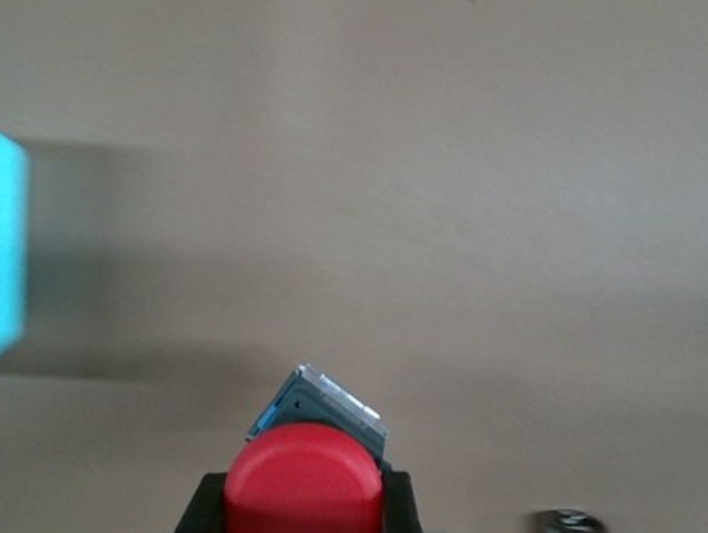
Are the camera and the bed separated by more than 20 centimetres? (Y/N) I can't see the bed here.
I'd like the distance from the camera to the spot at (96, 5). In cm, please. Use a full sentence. The range from the camera to the spot at (96, 5) is 28.1 centimetres.
